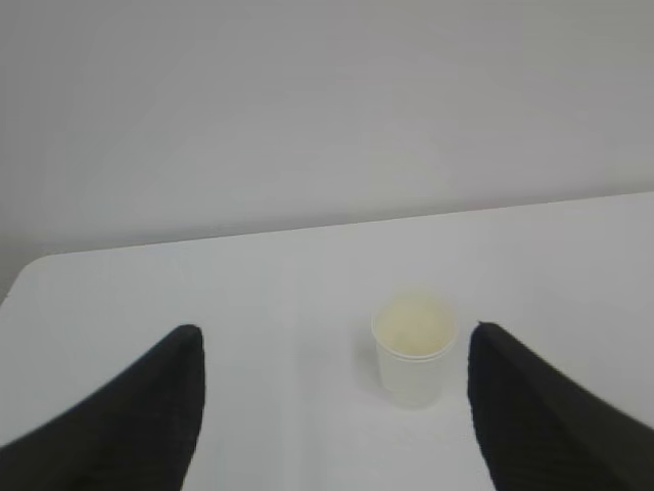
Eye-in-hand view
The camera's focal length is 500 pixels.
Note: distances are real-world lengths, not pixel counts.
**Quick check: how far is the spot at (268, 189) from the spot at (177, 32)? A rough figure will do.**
21 cm

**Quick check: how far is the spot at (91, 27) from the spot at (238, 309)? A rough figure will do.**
32 cm

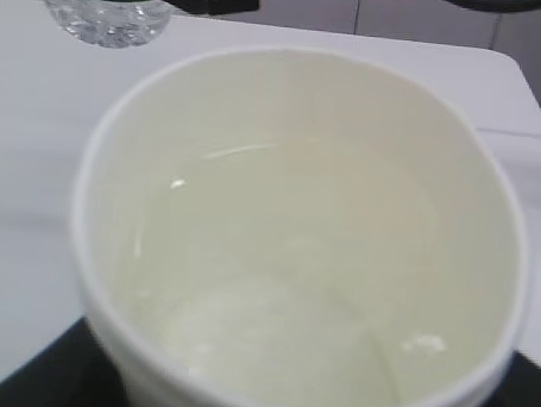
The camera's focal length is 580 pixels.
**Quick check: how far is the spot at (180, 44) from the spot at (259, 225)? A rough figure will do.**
42 cm

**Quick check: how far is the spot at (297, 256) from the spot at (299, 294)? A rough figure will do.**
1 cm

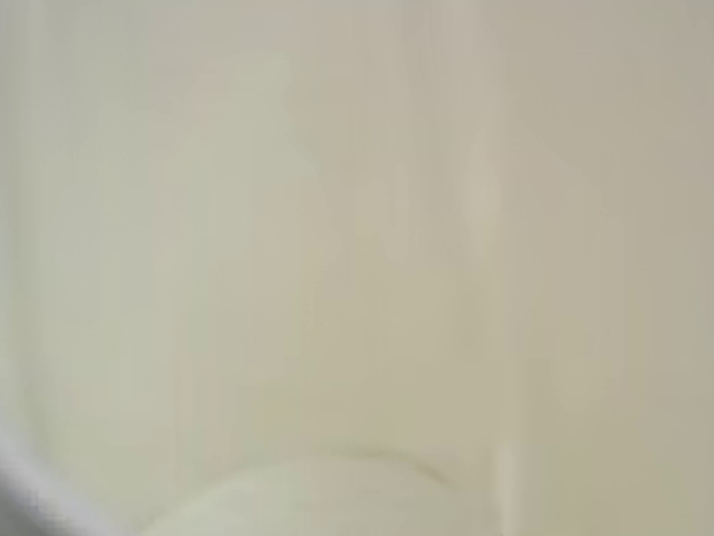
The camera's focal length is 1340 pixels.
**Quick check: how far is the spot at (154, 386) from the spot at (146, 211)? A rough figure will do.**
2 cm

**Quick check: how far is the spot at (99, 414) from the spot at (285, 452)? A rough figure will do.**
3 cm

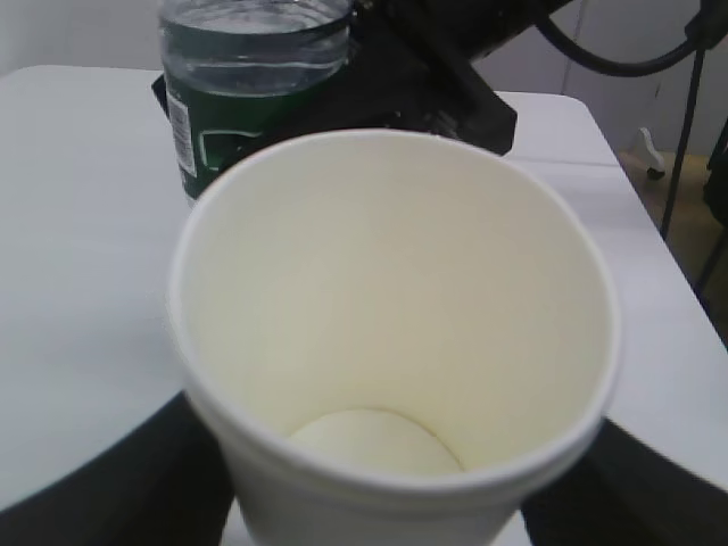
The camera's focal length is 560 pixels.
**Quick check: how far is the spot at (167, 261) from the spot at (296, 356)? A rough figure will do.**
23 cm

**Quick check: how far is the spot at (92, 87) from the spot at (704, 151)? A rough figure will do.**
170 cm

